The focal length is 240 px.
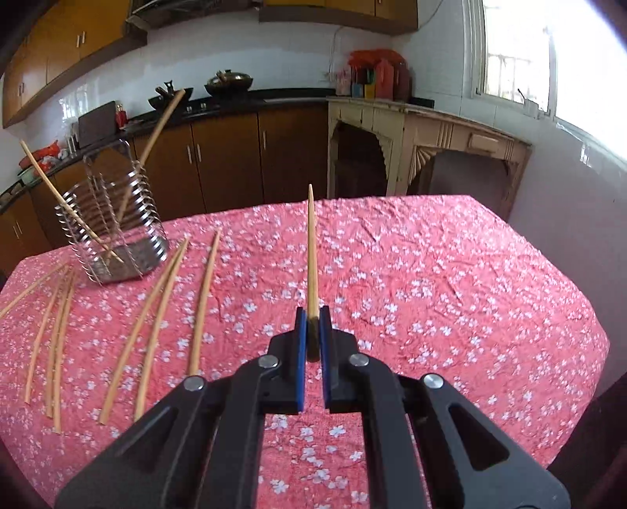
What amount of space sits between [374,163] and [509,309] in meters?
1.090

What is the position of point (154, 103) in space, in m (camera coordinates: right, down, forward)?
(-0.964, -0.928, 1.009)

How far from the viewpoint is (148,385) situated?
14.8 cm

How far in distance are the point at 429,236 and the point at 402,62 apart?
1801 millimetres

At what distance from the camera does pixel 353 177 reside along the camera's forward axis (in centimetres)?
102.4

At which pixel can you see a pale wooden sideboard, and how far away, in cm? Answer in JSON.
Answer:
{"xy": [431, 148], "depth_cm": 62.6}

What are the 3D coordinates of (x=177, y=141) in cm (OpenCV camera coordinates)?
(-73.5, -62.2, 105.1)

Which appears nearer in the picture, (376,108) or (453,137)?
(453,137)

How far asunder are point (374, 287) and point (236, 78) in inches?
57.41

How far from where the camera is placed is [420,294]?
0.241 metres

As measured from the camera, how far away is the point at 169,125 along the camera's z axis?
0.986 metres

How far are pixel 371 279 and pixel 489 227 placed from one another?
31.1 centimetres

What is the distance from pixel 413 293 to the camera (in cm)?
24.4

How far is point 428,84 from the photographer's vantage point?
1225mm

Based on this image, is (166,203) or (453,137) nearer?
(453,137)

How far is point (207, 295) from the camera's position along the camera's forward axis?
23.3 centimetres

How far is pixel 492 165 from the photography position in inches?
38.10

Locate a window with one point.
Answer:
(549, 58)

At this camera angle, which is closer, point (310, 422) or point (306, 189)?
point (310, 422)
